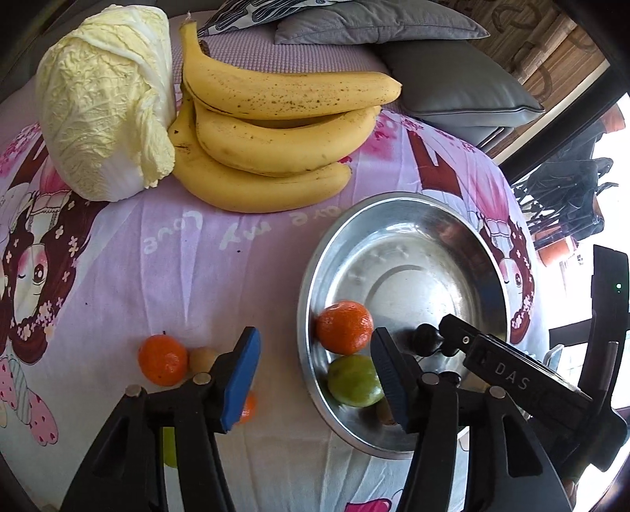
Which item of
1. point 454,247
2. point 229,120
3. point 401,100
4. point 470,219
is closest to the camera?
point 229,120

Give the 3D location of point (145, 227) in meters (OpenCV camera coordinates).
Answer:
(-0.143, -0.036, 0.166)

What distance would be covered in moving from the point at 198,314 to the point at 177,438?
0.417 ft

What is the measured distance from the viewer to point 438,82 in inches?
11.12

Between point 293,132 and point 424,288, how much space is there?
18.5 centimetres

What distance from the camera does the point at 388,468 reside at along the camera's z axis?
158mm

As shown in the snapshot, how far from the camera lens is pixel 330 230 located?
17.6 centimetres

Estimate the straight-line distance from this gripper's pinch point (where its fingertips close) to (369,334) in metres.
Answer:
0.050

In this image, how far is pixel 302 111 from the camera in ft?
0.482

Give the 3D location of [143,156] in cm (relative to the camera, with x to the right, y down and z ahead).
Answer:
(-9.8, -6.5, 10.2)

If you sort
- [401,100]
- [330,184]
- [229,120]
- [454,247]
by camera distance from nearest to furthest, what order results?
[229,120] → [330,184] → [454,247] → [401,100]

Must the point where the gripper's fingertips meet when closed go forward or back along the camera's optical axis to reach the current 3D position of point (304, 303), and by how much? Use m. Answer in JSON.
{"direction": "forward", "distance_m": 0.027}

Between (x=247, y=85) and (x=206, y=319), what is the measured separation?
0.549ft

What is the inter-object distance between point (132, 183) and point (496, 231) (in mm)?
441

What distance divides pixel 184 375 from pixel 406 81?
529mm

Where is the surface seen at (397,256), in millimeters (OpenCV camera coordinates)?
(80, -14, 223)

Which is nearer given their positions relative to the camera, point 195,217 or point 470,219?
point 195,217

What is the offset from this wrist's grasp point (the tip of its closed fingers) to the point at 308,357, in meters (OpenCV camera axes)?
(-0.003, 0.021, 0.017)

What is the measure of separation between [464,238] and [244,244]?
0.729 feet

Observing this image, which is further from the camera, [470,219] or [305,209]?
[470,219]

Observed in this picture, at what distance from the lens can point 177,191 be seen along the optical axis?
181mm

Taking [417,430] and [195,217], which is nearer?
[417,430]

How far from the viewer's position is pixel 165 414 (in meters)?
0.061

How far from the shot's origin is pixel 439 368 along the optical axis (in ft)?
0.664

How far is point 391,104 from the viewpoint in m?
0.334

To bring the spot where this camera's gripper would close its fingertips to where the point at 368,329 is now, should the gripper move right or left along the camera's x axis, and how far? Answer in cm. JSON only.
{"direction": "right", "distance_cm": 3.8}

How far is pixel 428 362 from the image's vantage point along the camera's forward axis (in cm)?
20.1
